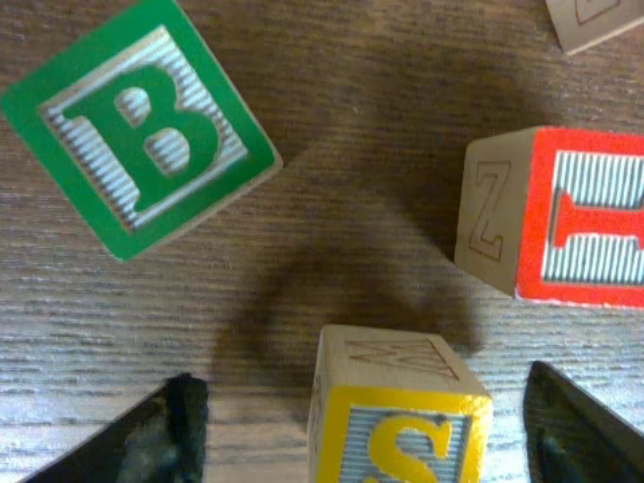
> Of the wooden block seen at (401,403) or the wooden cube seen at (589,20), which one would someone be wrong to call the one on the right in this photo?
the wooden block
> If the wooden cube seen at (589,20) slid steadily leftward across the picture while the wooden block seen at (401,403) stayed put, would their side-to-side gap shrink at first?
yes
